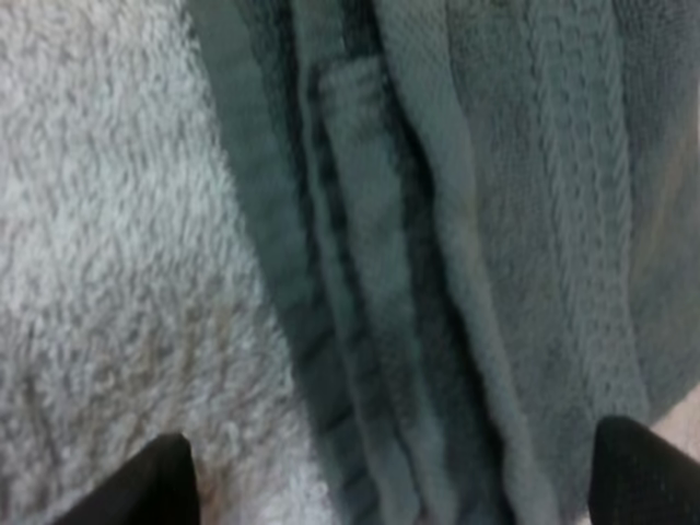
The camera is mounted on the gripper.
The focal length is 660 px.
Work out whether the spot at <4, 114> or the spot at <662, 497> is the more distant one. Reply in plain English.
The spot at <4, 114> is the more distant one.
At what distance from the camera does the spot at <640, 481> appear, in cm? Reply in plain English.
It's roughly 8.2 centimetres from the lens.
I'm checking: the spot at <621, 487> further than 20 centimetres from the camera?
nope
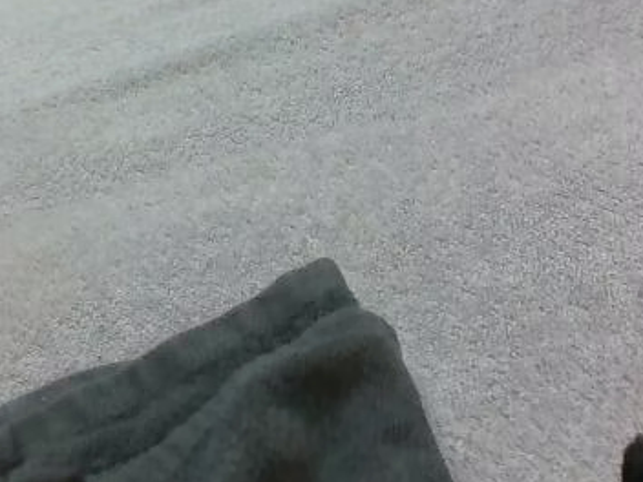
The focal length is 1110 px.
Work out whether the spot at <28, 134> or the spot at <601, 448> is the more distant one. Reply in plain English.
The spot at <28, 134> is the more distant one.
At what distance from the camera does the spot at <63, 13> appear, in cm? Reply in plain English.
It's roughly 49.8 centimetres from the lens.
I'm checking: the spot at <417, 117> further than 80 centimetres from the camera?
nope
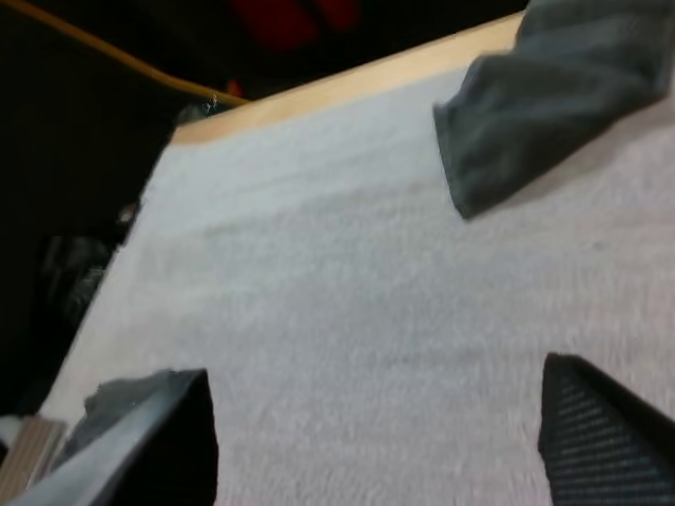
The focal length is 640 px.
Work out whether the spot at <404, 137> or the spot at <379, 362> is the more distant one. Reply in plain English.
The spot at <404, 137> is the more distant one.
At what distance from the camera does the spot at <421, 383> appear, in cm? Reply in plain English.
It's roughly 41.1 centimetres from the lens.
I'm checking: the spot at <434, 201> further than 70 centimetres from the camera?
nope
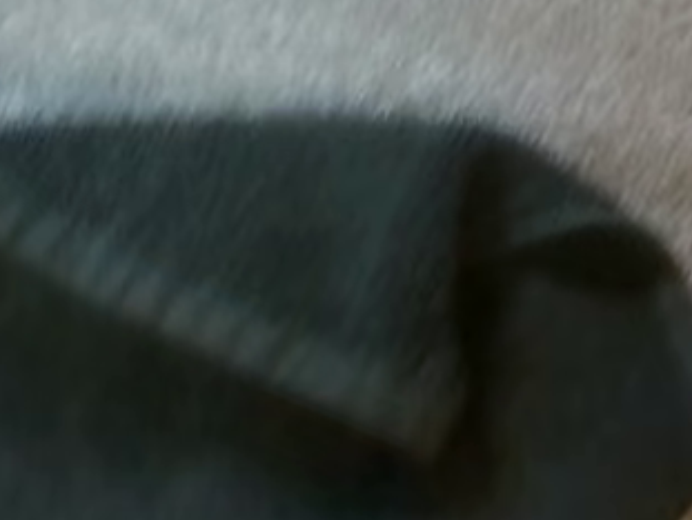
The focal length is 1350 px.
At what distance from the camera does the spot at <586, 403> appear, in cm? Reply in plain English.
It's roughly 24.7 centimetres from the lens.
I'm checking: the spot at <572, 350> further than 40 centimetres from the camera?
nope
